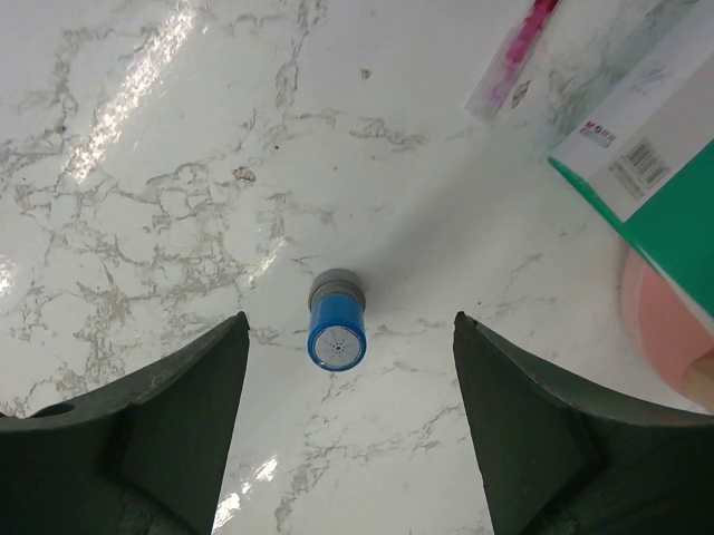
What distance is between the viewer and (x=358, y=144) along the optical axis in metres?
0.23

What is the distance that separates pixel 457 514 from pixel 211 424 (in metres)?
0.28

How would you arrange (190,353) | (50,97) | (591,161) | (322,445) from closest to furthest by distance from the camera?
(190,353), (591,161), (50,97), (322,445)

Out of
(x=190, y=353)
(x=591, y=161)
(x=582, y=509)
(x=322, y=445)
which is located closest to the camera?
(x=582, y=509)

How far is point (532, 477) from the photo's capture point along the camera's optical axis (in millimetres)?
85

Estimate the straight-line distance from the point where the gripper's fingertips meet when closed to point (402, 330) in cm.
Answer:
12.6

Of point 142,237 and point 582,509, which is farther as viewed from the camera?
point 142,237

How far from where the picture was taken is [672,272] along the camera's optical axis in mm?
223

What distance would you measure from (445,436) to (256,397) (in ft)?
0.43

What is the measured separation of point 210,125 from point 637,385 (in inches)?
12.27

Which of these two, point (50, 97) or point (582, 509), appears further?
point (50, 97)

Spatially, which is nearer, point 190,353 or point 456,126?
point 190,353

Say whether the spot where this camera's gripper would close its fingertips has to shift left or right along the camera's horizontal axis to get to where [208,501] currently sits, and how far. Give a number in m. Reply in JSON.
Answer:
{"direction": "left", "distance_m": 0.036}

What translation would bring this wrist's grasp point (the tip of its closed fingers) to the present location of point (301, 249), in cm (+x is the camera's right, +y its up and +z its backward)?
(-2.9, 3.2, -10.1)

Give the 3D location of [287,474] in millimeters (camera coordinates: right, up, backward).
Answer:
(-48, -145, -305)

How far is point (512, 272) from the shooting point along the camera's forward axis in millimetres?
259

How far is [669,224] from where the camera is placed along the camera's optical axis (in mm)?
213

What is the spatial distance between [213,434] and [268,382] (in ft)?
0.55

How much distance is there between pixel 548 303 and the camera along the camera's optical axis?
0.27 m

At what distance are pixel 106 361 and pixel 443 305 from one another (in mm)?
212

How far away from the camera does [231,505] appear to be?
0.31 meters

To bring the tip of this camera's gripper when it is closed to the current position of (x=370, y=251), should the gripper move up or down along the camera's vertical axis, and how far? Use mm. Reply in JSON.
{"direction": "up", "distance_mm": 30}

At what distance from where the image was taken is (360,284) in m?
0.26

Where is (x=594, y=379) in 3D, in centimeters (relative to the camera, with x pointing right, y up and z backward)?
(15.8, -7.4, -28.6)

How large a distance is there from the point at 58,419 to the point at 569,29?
0.26m

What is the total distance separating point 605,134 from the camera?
0.20 metres

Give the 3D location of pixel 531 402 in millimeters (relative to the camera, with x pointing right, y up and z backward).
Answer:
(34, -26, -84)
